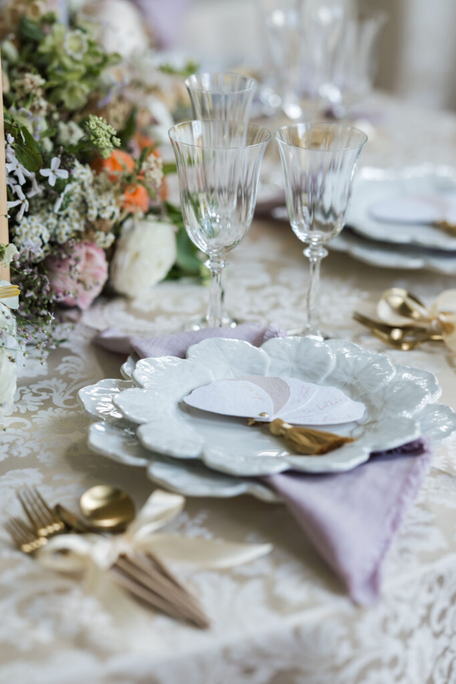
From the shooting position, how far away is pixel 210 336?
817 mm

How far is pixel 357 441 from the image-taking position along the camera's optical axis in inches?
24.6

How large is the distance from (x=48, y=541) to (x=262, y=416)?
0.22 meters

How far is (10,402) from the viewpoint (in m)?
0.70

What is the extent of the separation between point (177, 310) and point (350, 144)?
0.35 m

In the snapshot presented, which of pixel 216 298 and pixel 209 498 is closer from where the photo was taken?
pixel 209 498

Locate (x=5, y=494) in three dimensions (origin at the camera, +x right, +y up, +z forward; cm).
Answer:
(-20, -14, 62)

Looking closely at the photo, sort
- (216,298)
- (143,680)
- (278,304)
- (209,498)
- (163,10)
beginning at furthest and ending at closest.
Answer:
1. (163,10)
2. (278,304)
3. (216,298)
4. (209,498)
5. (143,680)

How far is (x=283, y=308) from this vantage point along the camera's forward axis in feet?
3.42

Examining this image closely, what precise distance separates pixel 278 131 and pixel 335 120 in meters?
1.01

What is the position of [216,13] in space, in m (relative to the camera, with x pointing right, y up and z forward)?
(-0.06, 1.63, 3.39)

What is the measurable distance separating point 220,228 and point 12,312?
274mm

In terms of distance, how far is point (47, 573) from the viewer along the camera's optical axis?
0.53 metres

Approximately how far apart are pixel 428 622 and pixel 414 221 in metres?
0.79

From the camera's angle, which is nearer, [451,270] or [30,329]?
[30,329]

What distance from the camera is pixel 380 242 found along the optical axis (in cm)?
116

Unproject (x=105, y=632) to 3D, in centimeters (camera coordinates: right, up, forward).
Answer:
(-9, -20, 47)

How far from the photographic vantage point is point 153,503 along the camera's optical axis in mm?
548

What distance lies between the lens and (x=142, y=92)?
1360mm

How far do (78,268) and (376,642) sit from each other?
615mm

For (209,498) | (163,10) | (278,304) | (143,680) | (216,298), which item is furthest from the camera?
(163,10)

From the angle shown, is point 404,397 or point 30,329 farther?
point 30,329

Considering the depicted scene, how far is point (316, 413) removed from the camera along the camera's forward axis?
0.66m
